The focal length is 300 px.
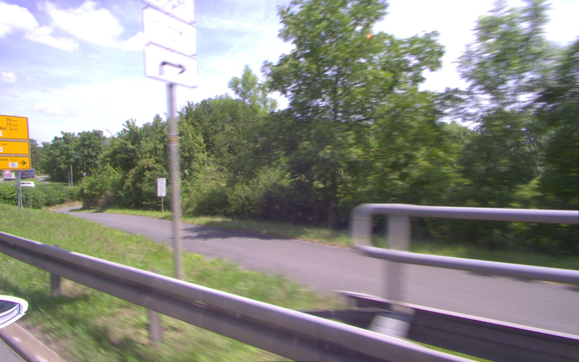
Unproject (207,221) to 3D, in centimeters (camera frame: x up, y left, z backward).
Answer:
(-122, 299, -1068)

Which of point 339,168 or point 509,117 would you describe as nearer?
point 509,117

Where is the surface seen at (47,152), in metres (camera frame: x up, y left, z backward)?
(8.28, 61.79, -75.46)

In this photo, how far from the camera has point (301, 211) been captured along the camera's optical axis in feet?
32.9

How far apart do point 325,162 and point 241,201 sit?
14.2ft

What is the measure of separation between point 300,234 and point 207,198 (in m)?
7.61

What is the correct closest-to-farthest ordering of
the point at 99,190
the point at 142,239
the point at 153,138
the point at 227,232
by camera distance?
the point at 142,239 < the point at 227,232 < the point at 153,138 < the point at 99,190

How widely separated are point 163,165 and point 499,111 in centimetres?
2028

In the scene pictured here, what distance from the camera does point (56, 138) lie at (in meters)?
69.6

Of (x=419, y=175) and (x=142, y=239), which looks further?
(x=419, y=175)

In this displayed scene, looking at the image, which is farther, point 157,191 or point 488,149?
point 157,191

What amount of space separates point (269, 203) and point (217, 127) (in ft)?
103

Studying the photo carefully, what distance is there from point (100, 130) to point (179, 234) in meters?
79.1

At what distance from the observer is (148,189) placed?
17.9 meters

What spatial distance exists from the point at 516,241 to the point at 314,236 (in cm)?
396

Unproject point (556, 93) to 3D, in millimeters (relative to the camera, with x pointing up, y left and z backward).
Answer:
(1692, -5076, -5626)

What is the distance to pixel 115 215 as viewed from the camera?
1569 cm

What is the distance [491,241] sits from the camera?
5.69 metres

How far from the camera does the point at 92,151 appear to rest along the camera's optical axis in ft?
227

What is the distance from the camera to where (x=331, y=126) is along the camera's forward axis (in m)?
7.22

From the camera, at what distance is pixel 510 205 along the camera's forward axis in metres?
5.80

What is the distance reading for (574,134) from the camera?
539 centimetres

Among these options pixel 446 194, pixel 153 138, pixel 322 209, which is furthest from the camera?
pixel 153 138
